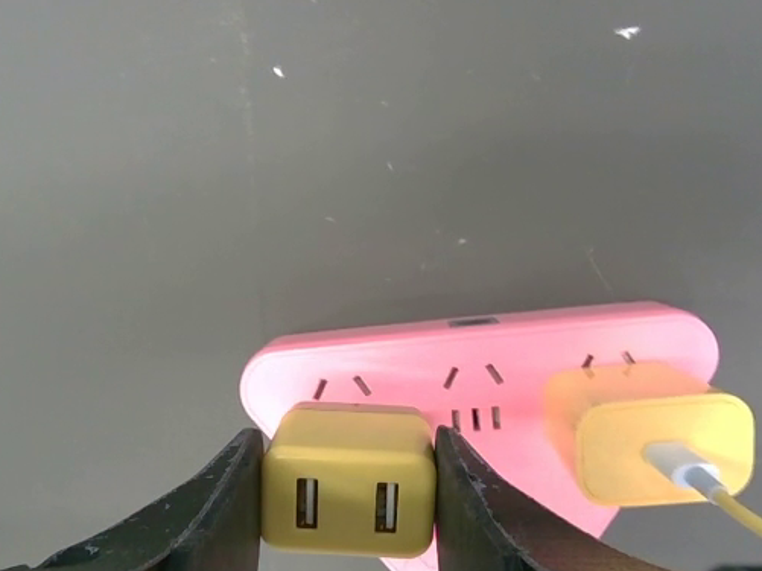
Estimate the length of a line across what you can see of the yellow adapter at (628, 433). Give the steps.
True size ~ 5.0 cm
Endpoints: (548, 433), (753, 433)
Size in the image = 753 - 548 = 205 px
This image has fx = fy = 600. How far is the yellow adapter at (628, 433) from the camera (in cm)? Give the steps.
Distance = focal length * true size / size in the image = 600 * 5.0 / 205 = 14.6 cm
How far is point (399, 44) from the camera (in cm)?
18.1
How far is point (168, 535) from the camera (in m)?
0.08
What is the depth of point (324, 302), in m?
0.21
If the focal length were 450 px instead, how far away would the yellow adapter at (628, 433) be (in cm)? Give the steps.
Distance = focal length * true size / size in the image = 450 * 5.0 / 205 = 11.0 cm
